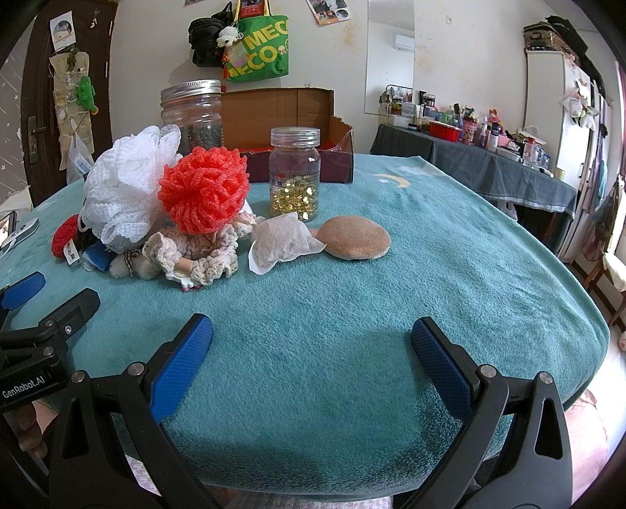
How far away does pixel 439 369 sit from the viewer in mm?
75

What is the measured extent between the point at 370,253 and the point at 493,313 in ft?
0.301

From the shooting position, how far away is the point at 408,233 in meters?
0.193

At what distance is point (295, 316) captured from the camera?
11.8 centimetres

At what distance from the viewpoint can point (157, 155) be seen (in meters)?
0.117

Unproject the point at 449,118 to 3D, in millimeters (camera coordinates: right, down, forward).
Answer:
(814, -771, 1093)

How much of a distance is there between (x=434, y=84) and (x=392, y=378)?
1643 millimetres

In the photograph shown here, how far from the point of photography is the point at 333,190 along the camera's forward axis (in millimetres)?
278

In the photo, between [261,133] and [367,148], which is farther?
[367,148]

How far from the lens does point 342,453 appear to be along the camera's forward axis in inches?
2.42

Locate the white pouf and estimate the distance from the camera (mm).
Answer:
[125, 192], 107 mm

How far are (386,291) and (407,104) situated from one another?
1.439m

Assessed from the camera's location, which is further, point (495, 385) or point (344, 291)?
point (344, 291)

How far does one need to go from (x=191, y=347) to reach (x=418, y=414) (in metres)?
0.095

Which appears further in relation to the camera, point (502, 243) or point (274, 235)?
point (502, 243)

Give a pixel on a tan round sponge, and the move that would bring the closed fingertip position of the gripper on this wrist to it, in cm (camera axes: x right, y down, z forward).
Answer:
(354, 243), offset (2.8, -4.1, 3.2)

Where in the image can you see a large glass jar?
[192, 114]

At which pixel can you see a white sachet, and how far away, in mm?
(283, 243), 153 mm

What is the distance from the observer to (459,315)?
0.115 metres

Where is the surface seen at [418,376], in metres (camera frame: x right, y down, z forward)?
(0.047, 0.055, 0.087)

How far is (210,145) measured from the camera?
184mm

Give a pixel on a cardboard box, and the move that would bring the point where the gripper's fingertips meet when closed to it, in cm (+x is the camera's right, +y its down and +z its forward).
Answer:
(282, 117), offset (-6.5, -32.9, 34.5)
